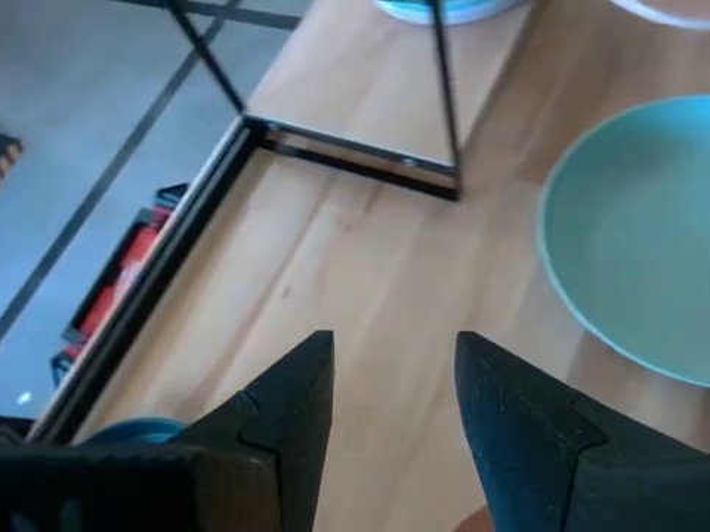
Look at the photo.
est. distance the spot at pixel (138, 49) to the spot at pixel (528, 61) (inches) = 87.9
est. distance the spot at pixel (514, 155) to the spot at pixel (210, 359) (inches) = 11.5
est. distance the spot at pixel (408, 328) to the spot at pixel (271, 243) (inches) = 5.7
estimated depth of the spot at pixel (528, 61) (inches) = 16.3
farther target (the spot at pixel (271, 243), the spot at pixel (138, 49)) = spot at pixel (138, 49)
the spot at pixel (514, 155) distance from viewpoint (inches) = 15.0
